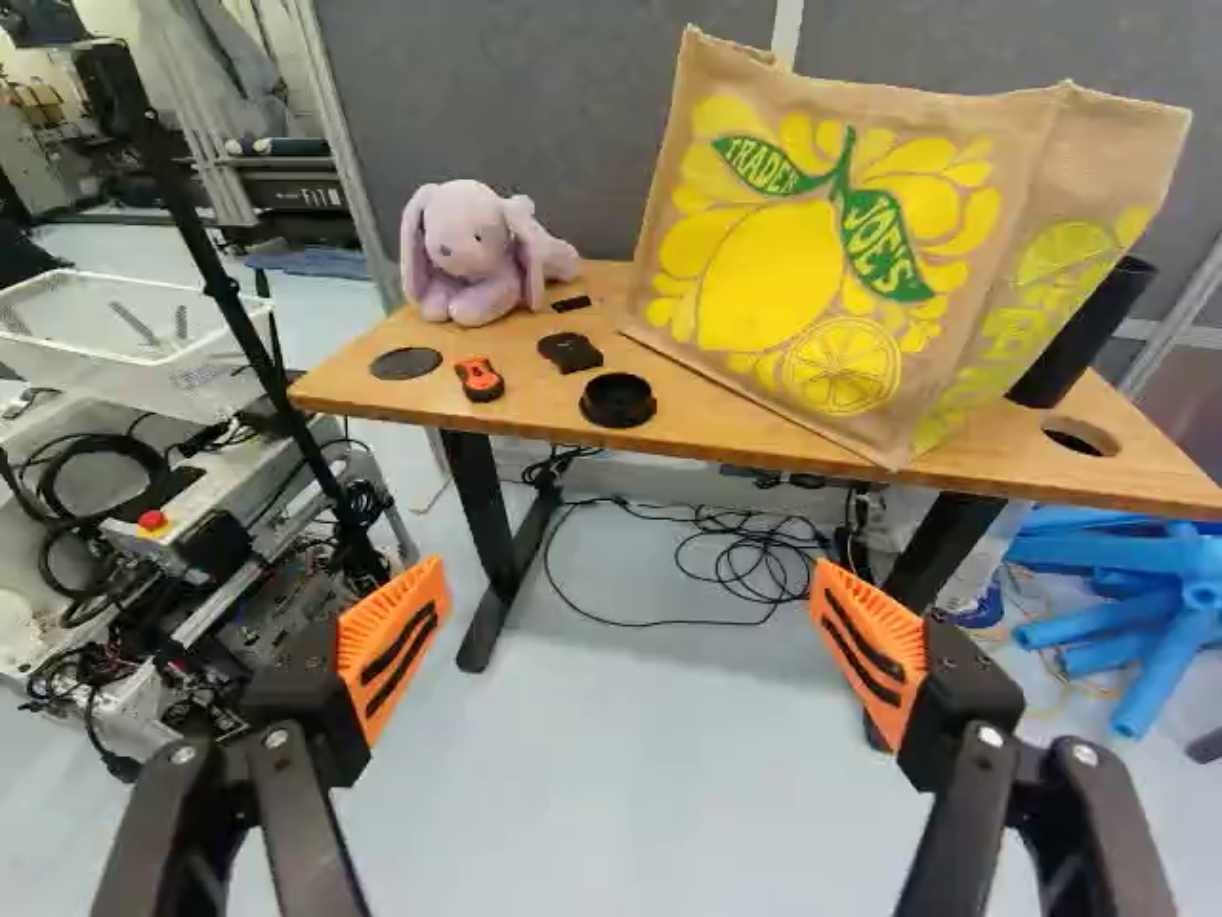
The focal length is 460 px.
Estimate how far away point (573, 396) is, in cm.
54.8
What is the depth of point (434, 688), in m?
0.95
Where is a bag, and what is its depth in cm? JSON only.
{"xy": [863, 253], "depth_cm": 44.5}
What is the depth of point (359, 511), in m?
0.91
